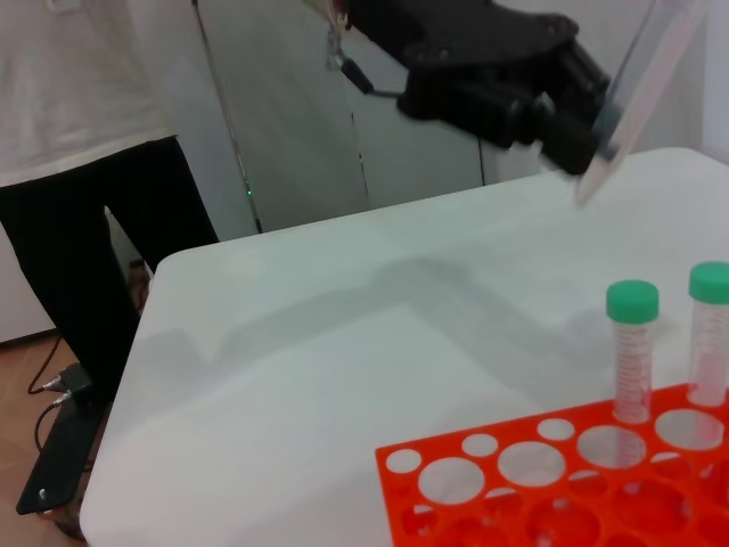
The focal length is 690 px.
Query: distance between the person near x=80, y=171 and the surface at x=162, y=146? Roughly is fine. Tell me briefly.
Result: approx 0.15 metres
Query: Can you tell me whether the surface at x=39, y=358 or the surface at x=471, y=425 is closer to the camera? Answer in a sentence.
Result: The closer one is the surface at x=471, y=425.
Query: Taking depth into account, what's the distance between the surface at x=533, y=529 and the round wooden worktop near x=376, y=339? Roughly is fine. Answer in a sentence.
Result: I don't see a round wooden worktop.
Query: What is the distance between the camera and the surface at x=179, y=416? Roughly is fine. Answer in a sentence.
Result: That's 0.49 metres.
